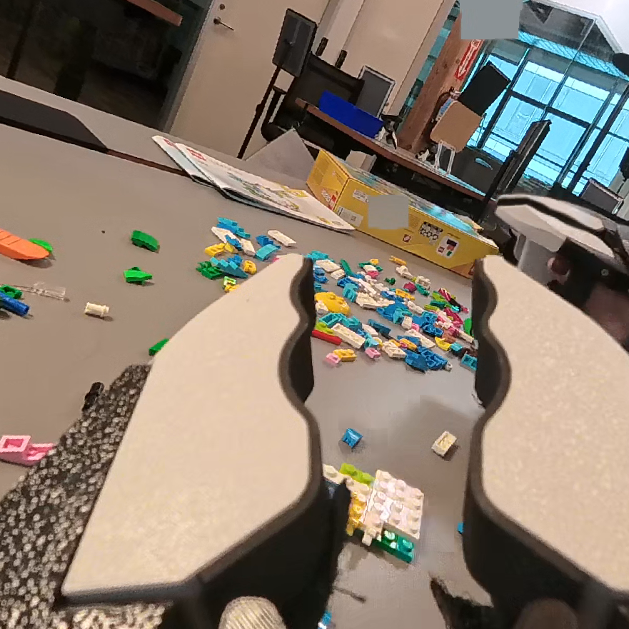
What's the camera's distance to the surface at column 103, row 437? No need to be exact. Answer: 0.09 m
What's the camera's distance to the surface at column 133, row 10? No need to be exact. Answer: 1.73 m
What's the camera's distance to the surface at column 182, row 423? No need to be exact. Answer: 0.09 m
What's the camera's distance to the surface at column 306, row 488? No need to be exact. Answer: 0.07 m
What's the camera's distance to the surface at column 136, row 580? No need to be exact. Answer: 0.07 m
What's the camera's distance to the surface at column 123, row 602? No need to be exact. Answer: 0.07 m
